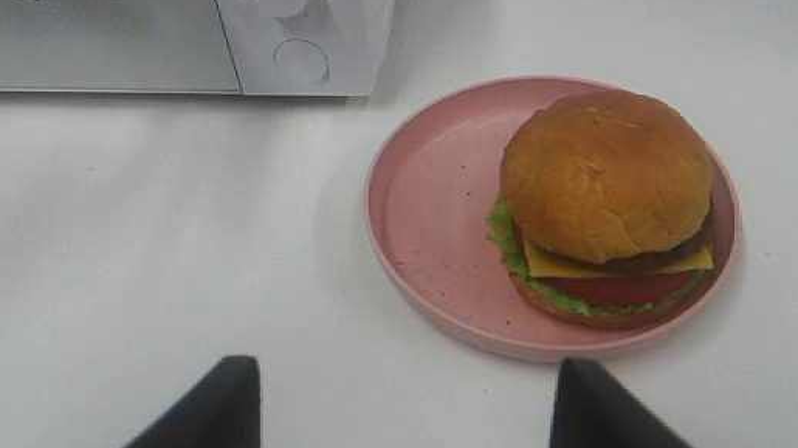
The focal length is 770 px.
Distance of the burger from the lens?
(A) 0.182 meters
(B) 0.359 meters
B
I'd like to know the width of the round button at (302, 62).
(A) 0.034 meters
(B) 0.049 meters
A
With the gripper opened to 0.06 meters, will the burger fit between the fingers?
(A) Yes
(B) No
B
